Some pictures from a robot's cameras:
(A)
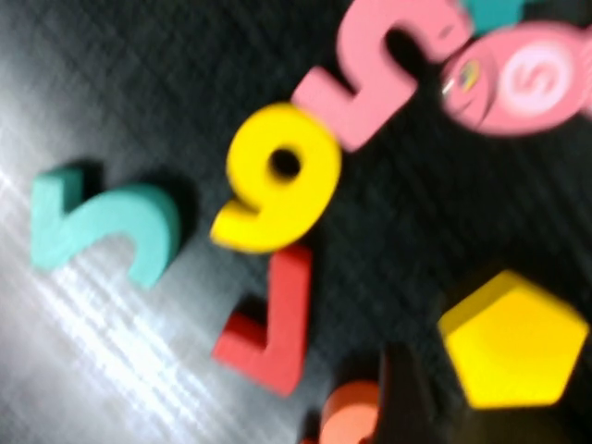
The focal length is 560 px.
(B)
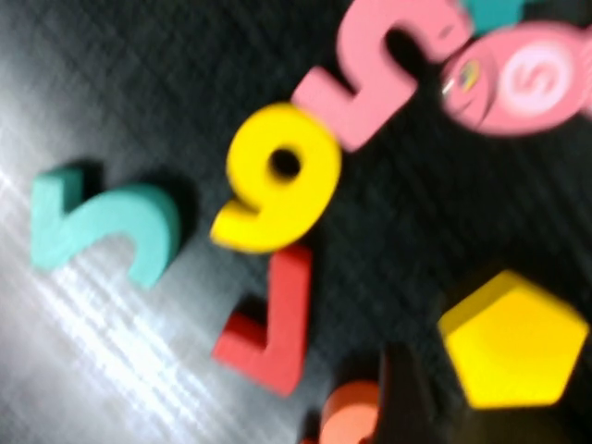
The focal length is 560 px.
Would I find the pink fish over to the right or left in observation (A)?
Right.

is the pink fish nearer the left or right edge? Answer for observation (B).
Right.

